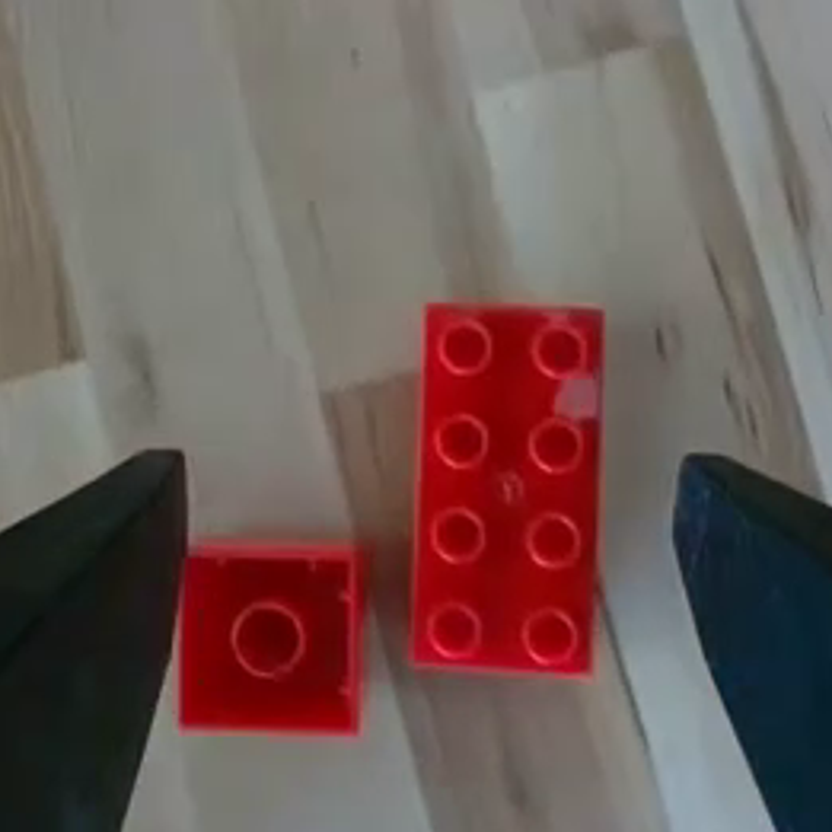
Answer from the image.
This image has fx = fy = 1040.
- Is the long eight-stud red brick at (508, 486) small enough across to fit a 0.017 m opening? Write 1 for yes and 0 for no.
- 0
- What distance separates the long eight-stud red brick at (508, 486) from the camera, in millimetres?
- Maybe 177 mm.
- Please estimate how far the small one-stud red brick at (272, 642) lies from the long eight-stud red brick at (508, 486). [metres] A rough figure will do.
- It's about 0.05 m.
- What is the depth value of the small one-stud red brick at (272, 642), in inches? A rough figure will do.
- About 7 in.
